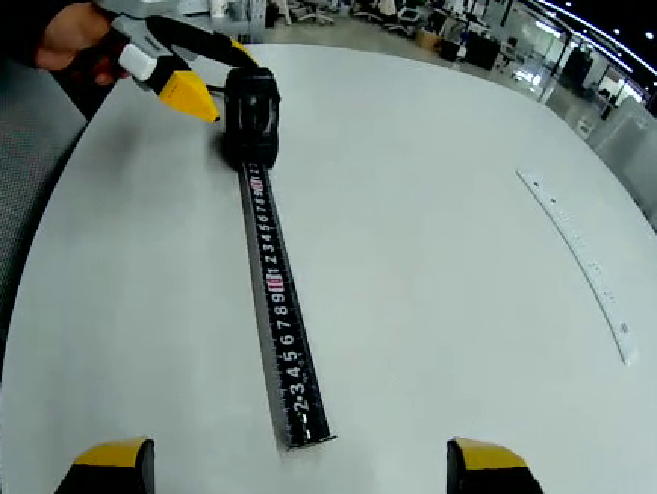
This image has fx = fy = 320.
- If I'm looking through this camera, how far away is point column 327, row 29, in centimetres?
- I'd estimate 354.6 cm.
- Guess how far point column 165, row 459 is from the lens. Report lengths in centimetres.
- 13.0 cm from the camera.
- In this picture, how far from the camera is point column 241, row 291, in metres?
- Close to 0.207 m.
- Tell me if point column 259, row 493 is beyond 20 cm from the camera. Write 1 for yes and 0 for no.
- 0
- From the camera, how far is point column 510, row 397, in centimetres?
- I'd estimate 19.3 cm.
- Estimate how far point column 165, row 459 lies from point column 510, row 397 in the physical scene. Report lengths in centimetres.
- About 23.6 cm.
